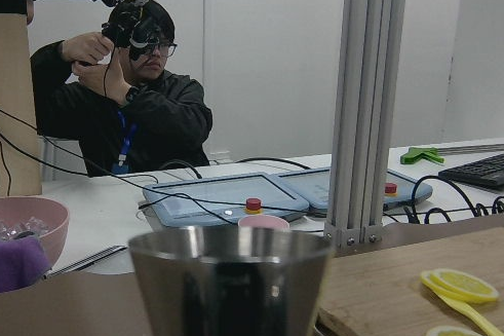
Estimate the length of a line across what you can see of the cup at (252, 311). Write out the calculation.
Actual size ~ 5.0 cm
Endpoints: (146, 311), (315, 311)
Size in pixels = 315 - 146 = 169 px
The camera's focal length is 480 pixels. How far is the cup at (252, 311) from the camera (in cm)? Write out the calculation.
Depth = focal length * actual size / size in pixels = 480 * 5.0 / 169 = 14.2 cm
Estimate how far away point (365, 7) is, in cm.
51.5
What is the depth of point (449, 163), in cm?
132.0
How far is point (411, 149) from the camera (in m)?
1.397
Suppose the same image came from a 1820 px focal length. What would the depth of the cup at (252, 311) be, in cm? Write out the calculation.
Depth = focal length * actual size / size in pixels = 1820 * 5.0 / 169 = 53.8 cm
